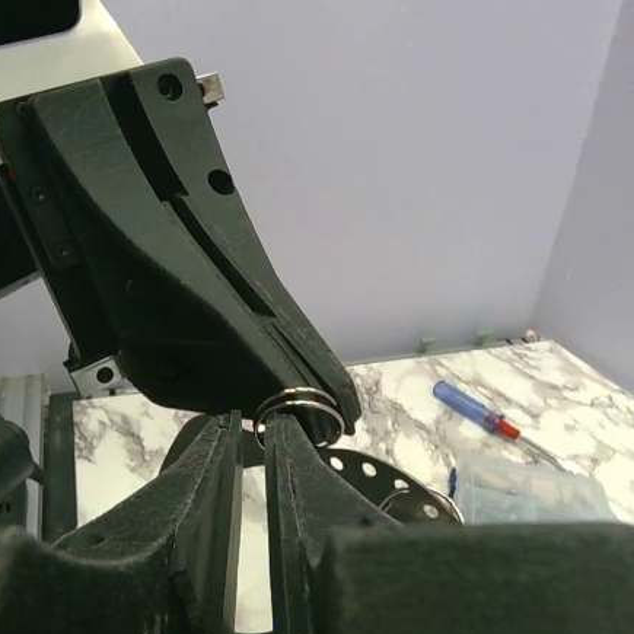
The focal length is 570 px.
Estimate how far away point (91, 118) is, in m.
0.160
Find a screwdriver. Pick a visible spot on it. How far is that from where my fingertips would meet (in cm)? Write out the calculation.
Where the fingertips would meet: pixel (254, 429), depth ≈ 14.9 cm
Screwdriver: pixel (449, 394), depth ≈ 70.6 cm
Ahead = object depth − fingertip depth = 70.6 − 14.9 = 55.7 cm
Right of the fingertips ≈ 21.9 cm
Down from the fingertips ≈ 3.0 cm
Distance = √(ahead² + right² + down²) = √(55.7² + 21.9² + 3.0²) = 59.9 cm
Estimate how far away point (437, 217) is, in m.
0.780
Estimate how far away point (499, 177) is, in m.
0.780
